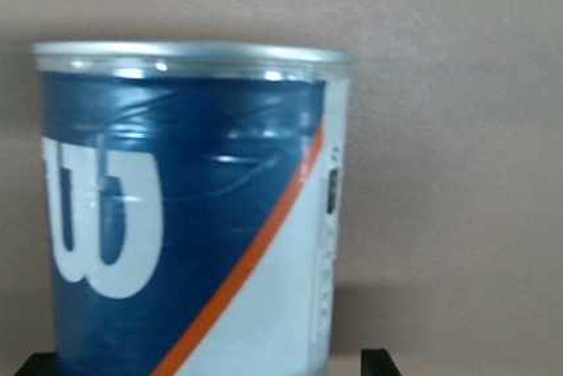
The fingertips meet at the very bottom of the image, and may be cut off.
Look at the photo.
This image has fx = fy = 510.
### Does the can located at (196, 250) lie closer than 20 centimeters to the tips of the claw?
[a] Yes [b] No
a

